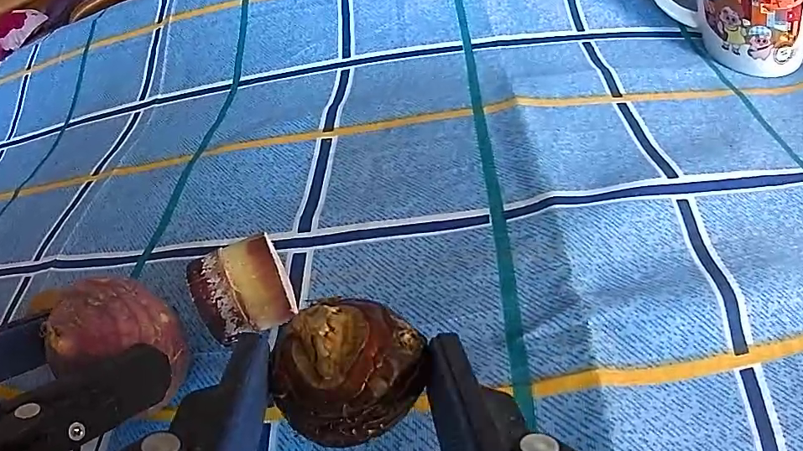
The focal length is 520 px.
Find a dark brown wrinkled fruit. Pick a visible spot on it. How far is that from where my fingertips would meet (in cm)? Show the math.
Where the fingertips would meet: pixel (348, 356), depth ≈ 12.9 cm
Dark brown wrinkled fruit: pixel (349, 365), depth ≈ 11.0 cm
Ahead = object depth - fingertip depth = 11.0 - 12.9 = -1.9 cm
Right of the fingertips ≈ 0.0 cm
Down from the fingertips ≈ -0.4 cm
Distance = sqrt(ahead^2 + right^2 + down^2) = sqrt((-1.9)^2 + 0.0^2 + (-0.4)^2) = 1.9 cm
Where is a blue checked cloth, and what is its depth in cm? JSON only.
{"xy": [759, 282], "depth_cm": 13.6}
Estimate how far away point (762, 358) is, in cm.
11.8
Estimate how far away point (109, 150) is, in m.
0.324
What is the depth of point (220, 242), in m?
0.221
